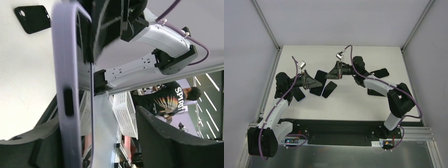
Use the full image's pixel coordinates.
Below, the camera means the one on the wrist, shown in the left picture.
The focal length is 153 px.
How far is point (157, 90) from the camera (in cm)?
207.6
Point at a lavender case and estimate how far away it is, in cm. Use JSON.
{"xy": [67, 84], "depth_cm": 8.0}
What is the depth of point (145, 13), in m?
0.311
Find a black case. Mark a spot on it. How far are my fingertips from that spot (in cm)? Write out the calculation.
Where the fingertips would meet: pixel (106, 108), depth ~ 14.9 cm
Black case: pixel (31, 18), depth ~ 46.2 cm
Forward = object depth - fingertip depth = 46.2 - 14.9 = 31.3 cm
Right of the fingertips ~ -23.2 cm
Down from the fingertips ~ -23.8 cm
Distance = sqrt(forward**2 + right**2 + down**2) = sqrt(31.3**2 + (-23.2)**2 + (-23.8)**2) = 45.7 cm
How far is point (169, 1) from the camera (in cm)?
66.8
